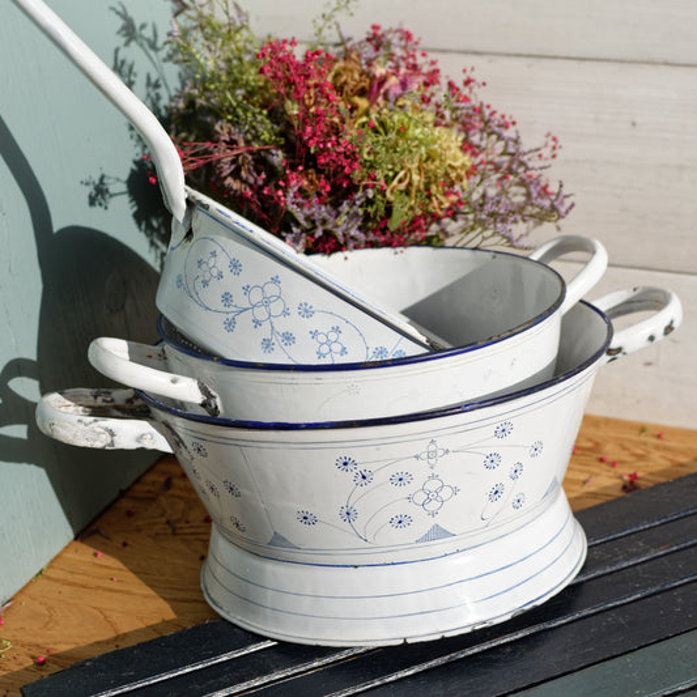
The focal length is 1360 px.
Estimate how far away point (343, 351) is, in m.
0.761
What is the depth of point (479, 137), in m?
1.047
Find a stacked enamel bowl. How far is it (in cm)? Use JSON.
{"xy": [377, 457], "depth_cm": 73.5}
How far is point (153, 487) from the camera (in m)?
1.026
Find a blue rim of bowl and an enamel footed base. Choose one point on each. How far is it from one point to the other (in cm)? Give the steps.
Blue rim of bowl: at (398, 419), depth ≈ 72.2 cm
Enamel footed base: at (398, 586), depth ≈ 78.7 cm
Difference in the image plane ≈ 10.0 cm
Depth difference = 78.7 − 72.2 = 6.5 cm
Total distance = √(difference in the image plane² + depth difference²) = √(10.0² + 6.5²) = 11.9 cm
